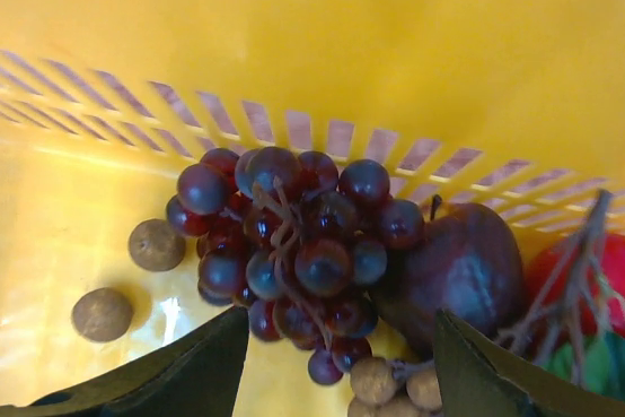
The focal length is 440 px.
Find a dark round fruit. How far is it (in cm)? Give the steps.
Location: (156, 248)
Edge pixels: (136, 227), (175, 266)
Span in pixels = √((175 - 136)² + (266 - 227)²) = 55 px
Actual span ≈ 2.7 cm
Depth = focal length × actual span / span in pixels = 440 × 2.7 / 55 = 21.6 cm
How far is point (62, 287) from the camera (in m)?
0.238
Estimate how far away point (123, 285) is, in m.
0.242
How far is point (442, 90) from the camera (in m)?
0.116
